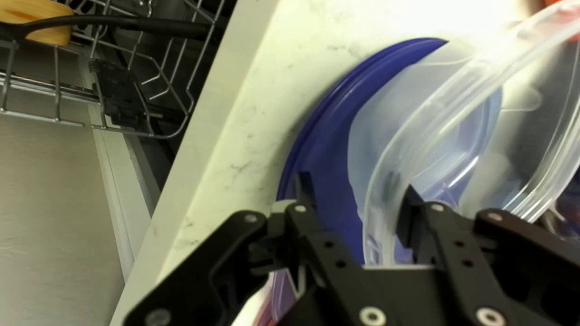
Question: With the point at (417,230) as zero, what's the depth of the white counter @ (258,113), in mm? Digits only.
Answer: 37

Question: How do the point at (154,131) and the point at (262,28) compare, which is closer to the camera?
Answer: point at (262,28)

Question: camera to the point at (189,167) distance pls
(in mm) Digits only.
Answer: 191

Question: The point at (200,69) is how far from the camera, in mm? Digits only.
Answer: 387

